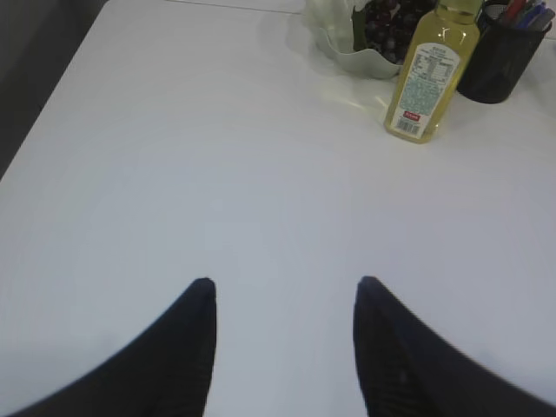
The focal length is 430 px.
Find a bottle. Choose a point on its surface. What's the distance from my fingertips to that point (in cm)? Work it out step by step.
Where the fingertips would meet: at (286, 306), depth ≈ 12.0 cm
Bottle: at (445, 39), depth ≈ 41.5 cm
Ahead = object depth - fingertip depth = 41.5 - 12.0 = 29.5 cm
Right of the fingertips ≈ 15.8 cm
Down from the fingertips ≈ -18.1 cm
Total distance = sqrt(ahead^2 + right^2 + down^2) = sqrt(29.5^2 + 15.8^2 + (-18.1)^2) = 38.0 cm
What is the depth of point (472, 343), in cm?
36.0
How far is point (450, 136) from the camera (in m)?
0.525
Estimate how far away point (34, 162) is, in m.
0.452
